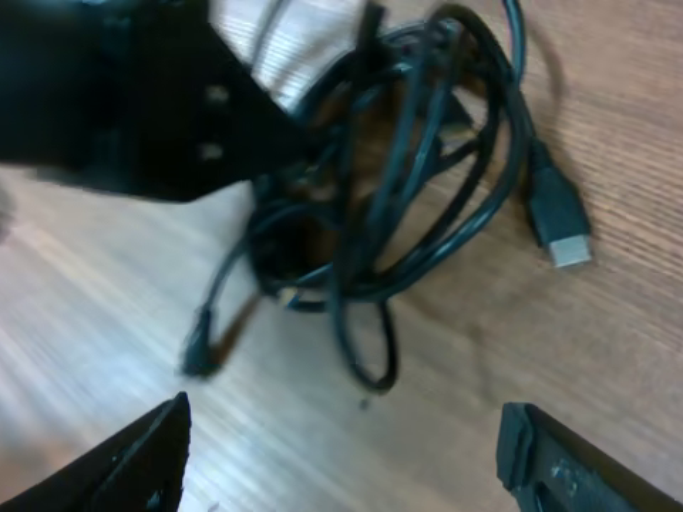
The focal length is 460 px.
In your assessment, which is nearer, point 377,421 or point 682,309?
point 682,309

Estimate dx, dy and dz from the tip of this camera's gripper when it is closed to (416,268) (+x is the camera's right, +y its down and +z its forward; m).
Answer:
(0.027, -0.030, 0.081)

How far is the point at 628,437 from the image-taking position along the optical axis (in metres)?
0.174

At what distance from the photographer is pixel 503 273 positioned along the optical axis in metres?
0.198

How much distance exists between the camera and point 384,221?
0.176 m

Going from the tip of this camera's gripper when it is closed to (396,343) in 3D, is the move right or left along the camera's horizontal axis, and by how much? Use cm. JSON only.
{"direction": "right", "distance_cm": 2.3}

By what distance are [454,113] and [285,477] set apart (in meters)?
0.191

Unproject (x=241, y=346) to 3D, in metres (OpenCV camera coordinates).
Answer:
(-0.052, 0.047, 0.242)

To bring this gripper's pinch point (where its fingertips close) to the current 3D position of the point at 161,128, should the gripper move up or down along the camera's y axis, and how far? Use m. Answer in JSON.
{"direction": "up", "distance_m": 0.073}

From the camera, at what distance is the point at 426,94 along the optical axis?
0.606 ft

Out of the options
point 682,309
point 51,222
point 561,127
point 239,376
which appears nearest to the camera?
point 682,309

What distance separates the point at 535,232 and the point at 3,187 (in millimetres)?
353

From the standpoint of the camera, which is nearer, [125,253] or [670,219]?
[670,219]

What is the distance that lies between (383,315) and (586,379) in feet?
0.289

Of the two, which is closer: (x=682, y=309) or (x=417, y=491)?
(x=682, y=309)

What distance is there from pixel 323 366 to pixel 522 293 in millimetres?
98

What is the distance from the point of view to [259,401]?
235mm

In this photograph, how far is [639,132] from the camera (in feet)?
0.604

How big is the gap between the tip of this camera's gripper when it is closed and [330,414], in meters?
0.132

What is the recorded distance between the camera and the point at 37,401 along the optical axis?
293mm

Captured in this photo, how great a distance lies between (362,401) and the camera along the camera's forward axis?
8.45 inches

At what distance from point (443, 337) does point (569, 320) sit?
52 mm

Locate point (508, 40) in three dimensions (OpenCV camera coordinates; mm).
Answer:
(77, -99, 208)

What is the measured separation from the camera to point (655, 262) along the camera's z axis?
6.97 inches

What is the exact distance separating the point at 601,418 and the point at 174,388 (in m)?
0.209

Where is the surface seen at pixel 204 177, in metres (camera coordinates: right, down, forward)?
(-0.049, -0.028, 0.164)

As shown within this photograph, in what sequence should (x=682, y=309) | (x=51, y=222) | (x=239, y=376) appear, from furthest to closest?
(x=51, y=222) → (x=239, y=376) → (x=682, y=309)
